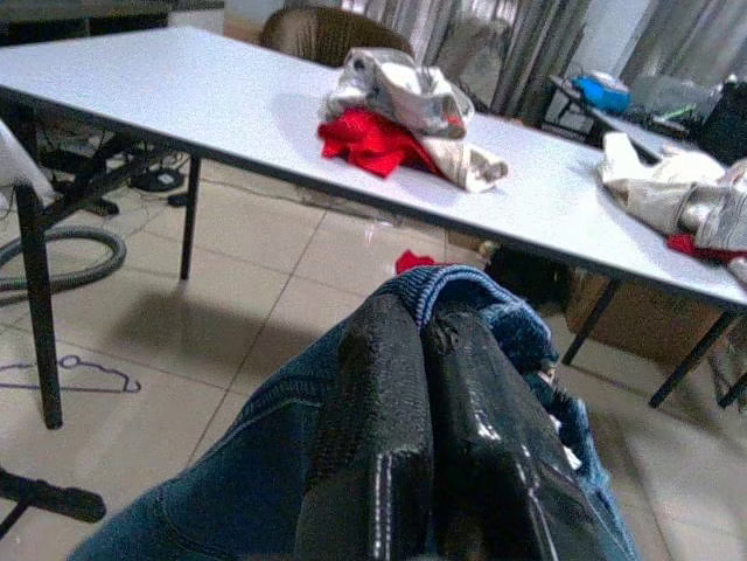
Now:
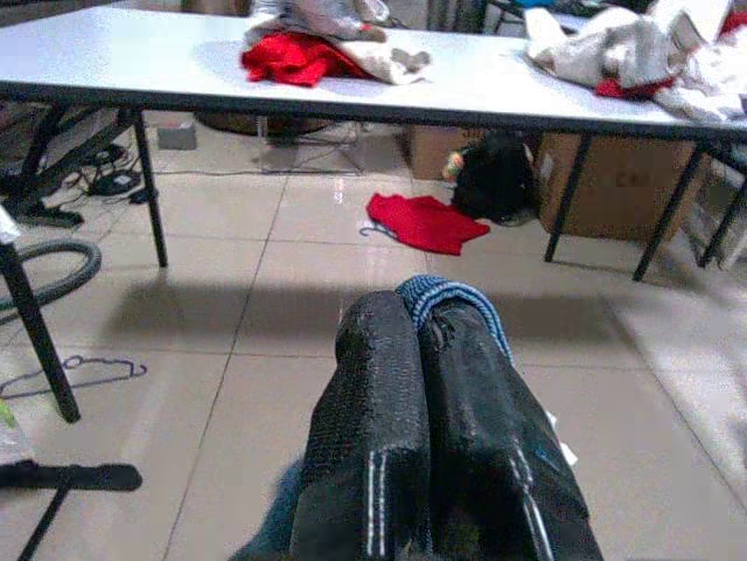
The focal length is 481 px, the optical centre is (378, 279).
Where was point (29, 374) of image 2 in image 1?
[23, 364]
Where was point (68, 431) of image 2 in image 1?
[45, 437]
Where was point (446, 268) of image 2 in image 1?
hidden
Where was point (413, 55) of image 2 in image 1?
[491, 164]
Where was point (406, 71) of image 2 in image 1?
[480, 177]
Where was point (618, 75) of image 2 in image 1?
[695, 234]
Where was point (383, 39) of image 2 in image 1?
[462, 135]
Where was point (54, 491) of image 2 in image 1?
[13, 504]
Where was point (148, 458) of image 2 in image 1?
[118, 488]
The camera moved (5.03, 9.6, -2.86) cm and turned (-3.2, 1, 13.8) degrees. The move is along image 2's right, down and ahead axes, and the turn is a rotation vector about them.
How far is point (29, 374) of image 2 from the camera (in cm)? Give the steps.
Same point in image 1: (23, 364)
Lens distortion: small
Without the rotation = (23, 364) rotated by (3.2, -1, -13.8) degrees = (42, 421)
Disparity in y = 421 - 374 = 47 px
Pixels from centre = 421 - 279 = 142 px
Depth = (focal length · move down - pixels from centre · move ahead) / disparity = (481 · 9.6 - 142 · (-2.86)) / 47 = (4617.6 - (-406.12)) / 47 = 5023.72 / 47 = 106.9 cm
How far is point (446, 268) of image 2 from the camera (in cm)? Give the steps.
Same point in image 1: hidden, so can't triangulate
Estimated depth ≈ 151.4 cm
